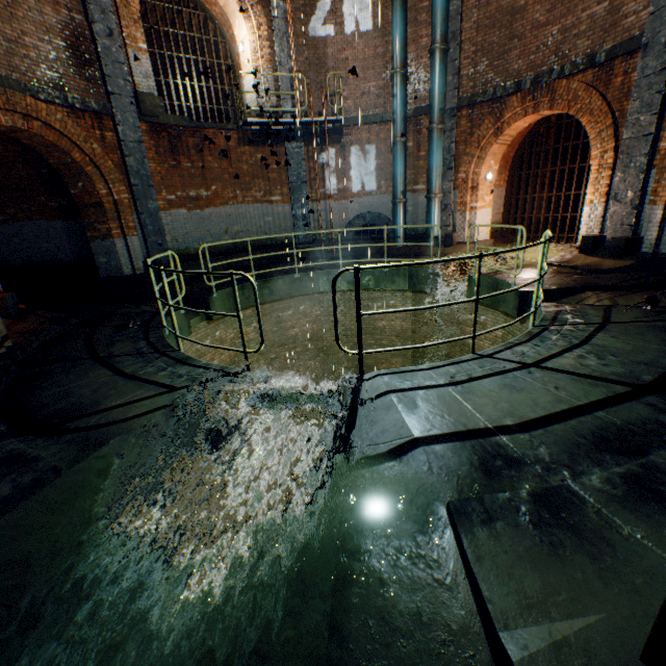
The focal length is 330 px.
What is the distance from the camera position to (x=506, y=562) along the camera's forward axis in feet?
5.28

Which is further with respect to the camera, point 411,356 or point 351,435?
point 411,356

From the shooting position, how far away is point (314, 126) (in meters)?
12.3

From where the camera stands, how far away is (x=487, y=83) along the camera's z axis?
10.3 metres

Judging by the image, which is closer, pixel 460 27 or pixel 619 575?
pixel 619 575

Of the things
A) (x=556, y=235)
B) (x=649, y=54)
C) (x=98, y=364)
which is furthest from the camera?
(x=556, y=235)

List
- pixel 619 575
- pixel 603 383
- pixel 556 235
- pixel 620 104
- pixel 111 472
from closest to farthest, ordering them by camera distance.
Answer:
pixel 619 575 < pixel 111 472 < pixel 603 383 < pixel 620 104 < pixel 556 235

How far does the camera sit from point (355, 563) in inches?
73.6

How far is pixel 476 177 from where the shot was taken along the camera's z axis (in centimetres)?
1136

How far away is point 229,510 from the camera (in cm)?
243

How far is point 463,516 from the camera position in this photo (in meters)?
1.89

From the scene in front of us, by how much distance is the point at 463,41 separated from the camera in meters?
10.4

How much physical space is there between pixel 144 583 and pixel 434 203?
12601 mm

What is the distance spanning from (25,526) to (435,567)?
2.63 metres

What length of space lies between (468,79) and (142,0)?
37.8ft

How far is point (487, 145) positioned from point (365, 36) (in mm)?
5627

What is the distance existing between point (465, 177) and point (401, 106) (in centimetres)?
327

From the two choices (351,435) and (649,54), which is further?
(649,54)

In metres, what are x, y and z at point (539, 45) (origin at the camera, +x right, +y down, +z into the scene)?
(5.68, -7.92, 9.16)

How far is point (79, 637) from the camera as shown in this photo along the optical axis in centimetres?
174

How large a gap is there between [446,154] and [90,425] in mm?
12560

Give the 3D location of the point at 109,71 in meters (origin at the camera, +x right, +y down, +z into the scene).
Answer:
(-5.99, -7.02, 8.94)

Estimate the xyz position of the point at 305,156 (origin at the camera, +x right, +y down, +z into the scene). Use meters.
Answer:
(-1.05, -6.72, 12.68)
